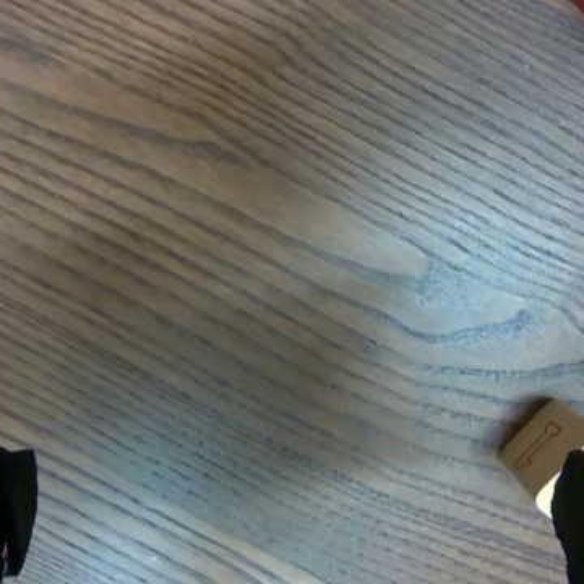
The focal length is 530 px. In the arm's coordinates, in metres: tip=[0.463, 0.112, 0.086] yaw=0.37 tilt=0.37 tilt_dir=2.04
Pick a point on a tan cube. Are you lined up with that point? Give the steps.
Tan cube: at (558, 432)
Going straight down, the gripper lands at: (281, 370)
Offset right in the picture: about 0.088 m
Offset up in the picture: about -0.015 m
Picture right, in the arm's axes = (cos(yaw), sin(yaw)) = (cos(0.37), sin(0.37)) = (0.932, 0.362)
Picture up, in the arm's axes = (-sin(yaw), cos(yaw)) = (-0.362, 0.932)
Move = offset right * picture right + offset up * picture up = 0.088 * (0.932, 0.362) + (-0.015) * (-0.362, 0.932) = (0.087, 0.018) m
Target = tip + move = (0.463, 0.112) + (0.087, 0.018) = (0.550, 0.130) m
Length of the move = sqrt(0.087^2 + 0.018^2) = 0.089 m
Lined up (within 0.02 m)? 0.089 >= 0.02, so no
